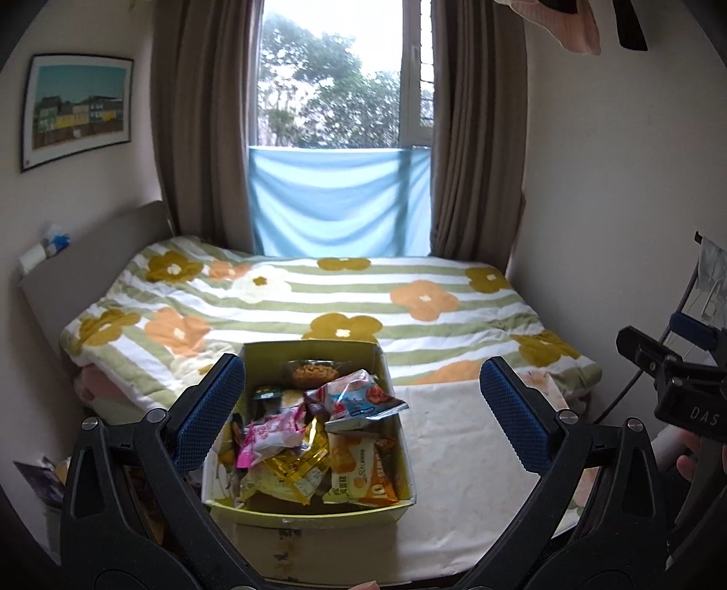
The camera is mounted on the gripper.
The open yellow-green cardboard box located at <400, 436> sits 0.328 m from the camera.
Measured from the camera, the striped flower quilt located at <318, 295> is 1.187 m away.
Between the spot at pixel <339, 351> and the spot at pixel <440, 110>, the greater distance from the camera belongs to the spot at pixel <440, 110>.
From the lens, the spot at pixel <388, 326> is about 1.032 m away.
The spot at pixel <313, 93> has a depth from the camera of 1.359 m.
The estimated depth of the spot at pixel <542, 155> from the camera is 1.124 m.
